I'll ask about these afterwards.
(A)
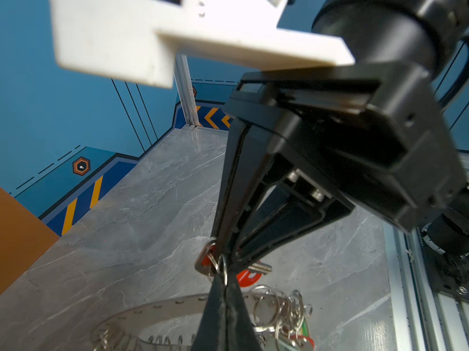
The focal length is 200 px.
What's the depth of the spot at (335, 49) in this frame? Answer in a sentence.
The distance between the camera and the spot at (335, 49) comes out to 6.5 centimetres.
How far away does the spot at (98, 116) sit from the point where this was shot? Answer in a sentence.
From where the picture was taken, the spot at (98, 116) is about 50.8 centimetres away.
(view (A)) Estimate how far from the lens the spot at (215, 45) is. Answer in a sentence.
The camera is separated from the spot at (215, 45) by 6.0 centimetres.
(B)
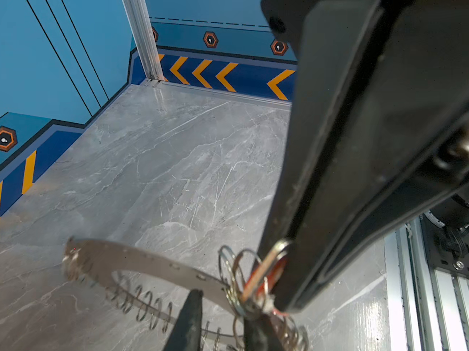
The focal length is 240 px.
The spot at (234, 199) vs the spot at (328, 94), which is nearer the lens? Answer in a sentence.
Measured from the camera, the closer of the spot at (234, 199) and the spot at (328, 94) is the spot at (328, 94).
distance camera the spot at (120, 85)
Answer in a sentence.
The z-distance from the camera to the spot at (120, 85) is 69.6 centimetres.
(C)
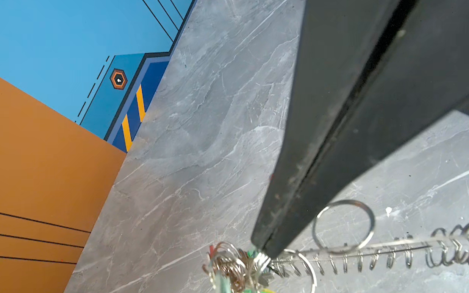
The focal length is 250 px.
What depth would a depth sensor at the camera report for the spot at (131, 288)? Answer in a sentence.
From the lens, the spot at (131, 288) is about 48.9 centimetres away.
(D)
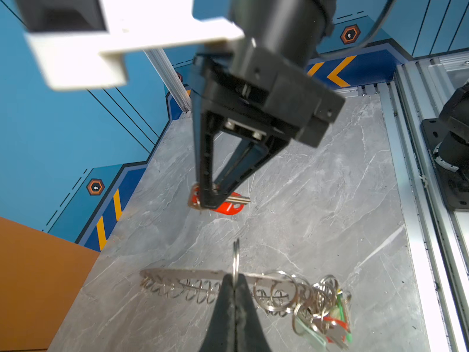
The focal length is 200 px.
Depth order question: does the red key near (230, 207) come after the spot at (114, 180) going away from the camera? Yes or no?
no
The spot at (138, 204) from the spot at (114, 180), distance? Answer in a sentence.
As the crow flies, the spot at (138, 204) to the spot at (114, 180) is 9.4 centimetres.
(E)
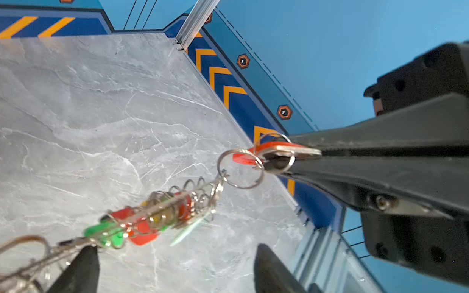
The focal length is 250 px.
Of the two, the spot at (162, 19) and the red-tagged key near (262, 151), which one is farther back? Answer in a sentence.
Of the two, the spot at (162, 19) and the red-tagged key near (262, 151), the farther is the spot at (162, 19).
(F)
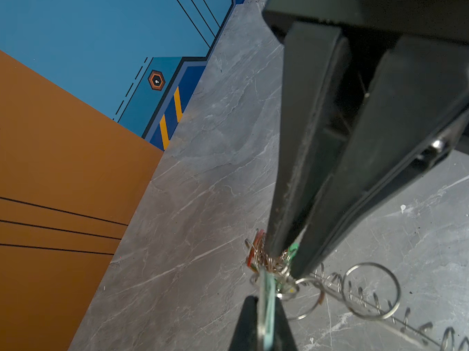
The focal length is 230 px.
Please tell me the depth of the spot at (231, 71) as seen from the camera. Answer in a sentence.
The distance between the lens and the spot at (231, 71) is 65.5 centimetres.
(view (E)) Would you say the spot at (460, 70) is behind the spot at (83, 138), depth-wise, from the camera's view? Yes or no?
no
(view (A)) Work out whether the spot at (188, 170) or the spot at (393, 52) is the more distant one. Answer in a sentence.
Seen from the camera, of the spot at (188, 170) and the spot at (393, 52) the further one is the spot at (188, 170).
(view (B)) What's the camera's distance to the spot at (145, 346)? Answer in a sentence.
Judging by eye, the spot at (145, 346) is 34.3 centimetres from the camera.
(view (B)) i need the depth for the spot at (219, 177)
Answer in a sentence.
Relative to the camera, the spot at (219, 177) sits at a depth of 51.5 centimetres.
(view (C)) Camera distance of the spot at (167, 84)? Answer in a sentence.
The range from the camera to the spot at (167, 84) is 69.8 centimetres.
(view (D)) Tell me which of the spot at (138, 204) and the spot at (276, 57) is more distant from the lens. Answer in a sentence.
Between the spot at (138, 204) and the spot at (276, 57), the object deeper in the scene is the spot at (138, 204).
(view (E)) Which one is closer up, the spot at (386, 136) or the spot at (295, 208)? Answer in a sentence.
Of the spot at (295, 208) and the spot at (386, 136), the one nearer the lens is the spot at (386, 136).
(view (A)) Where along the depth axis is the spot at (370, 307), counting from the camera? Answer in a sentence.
Seen from the camera, the spot at (370, 307) lies at a depth of 34.8 centimetres.
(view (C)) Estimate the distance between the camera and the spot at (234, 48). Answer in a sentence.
Relative to the camera, the spot at (234, 48) sits at a depth of 65.7 centimetres.
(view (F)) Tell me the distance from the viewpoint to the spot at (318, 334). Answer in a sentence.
The distance between the lens and the spot at (318, 334) is 35.4 centimetres.
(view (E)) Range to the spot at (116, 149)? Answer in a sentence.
The distance from the camera to the spot at (116, 149) is 48.1 centimetres.
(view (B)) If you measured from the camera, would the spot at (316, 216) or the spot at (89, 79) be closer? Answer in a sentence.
Looking at the spot at (316, 216) and the spot at (89, 79), what sits nearer the lens is the spot at (316, 216).
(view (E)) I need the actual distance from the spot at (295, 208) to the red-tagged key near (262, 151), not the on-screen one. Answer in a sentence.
As the crow flies, the spot at (295, 208) to the red-tagged key near (262, 151) is 72.3 centimetres.
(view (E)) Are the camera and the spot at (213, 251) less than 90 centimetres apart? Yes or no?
yes
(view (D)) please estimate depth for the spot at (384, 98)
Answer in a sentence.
The spot at (384, 98) sits 51.3 centimetres from the camera.
